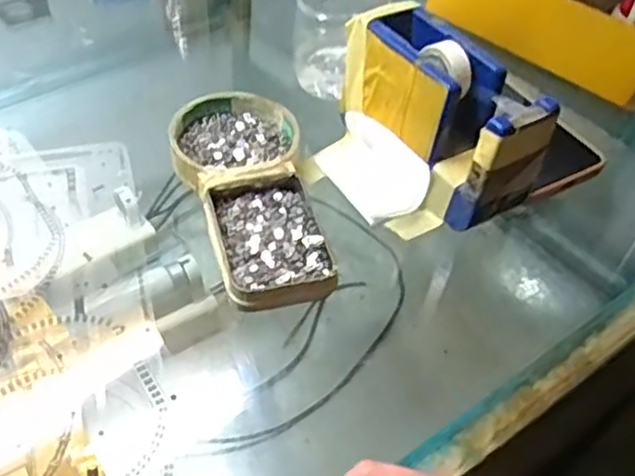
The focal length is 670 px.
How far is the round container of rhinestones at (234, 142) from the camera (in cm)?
43.4
